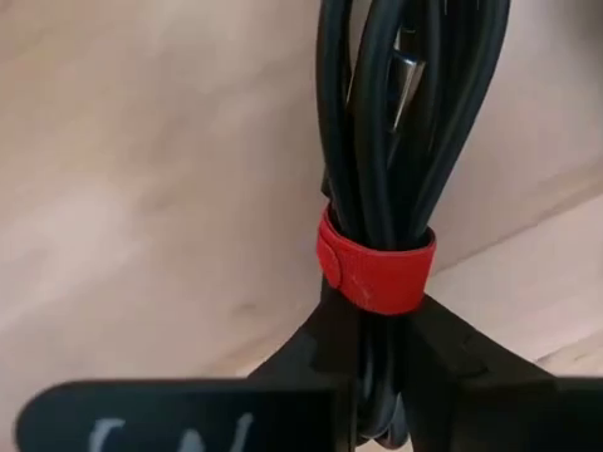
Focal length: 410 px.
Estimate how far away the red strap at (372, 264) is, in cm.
9.2
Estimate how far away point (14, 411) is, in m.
0.132
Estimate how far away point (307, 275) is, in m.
0.122
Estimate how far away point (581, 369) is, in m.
0.146
